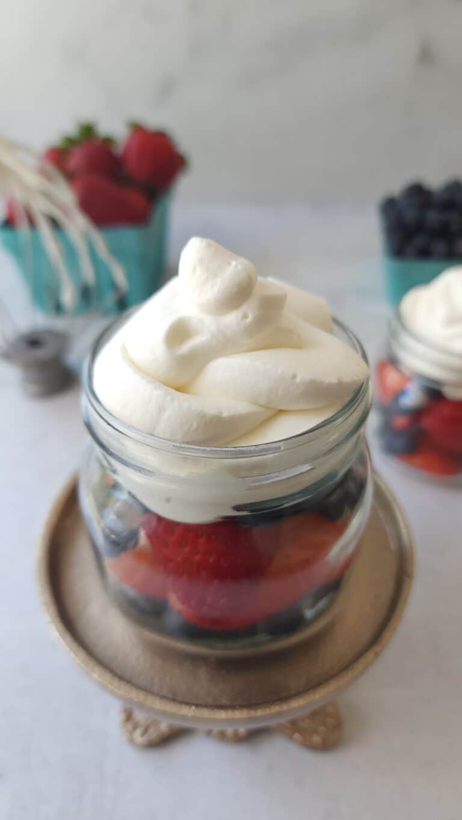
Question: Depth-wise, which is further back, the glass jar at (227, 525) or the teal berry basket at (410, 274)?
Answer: The teal berry basket.

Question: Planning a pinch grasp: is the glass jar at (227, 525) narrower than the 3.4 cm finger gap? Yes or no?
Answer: No.

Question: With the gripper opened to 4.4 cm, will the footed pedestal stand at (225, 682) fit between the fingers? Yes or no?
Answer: No.

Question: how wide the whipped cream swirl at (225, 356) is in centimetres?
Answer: About 7.1 cm.

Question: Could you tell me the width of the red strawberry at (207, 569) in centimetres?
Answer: About 3.0 cm.

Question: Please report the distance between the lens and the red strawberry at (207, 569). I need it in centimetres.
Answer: About 22.5 cm.

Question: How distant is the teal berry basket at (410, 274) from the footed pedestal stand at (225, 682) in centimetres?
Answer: About 27.3 cm.

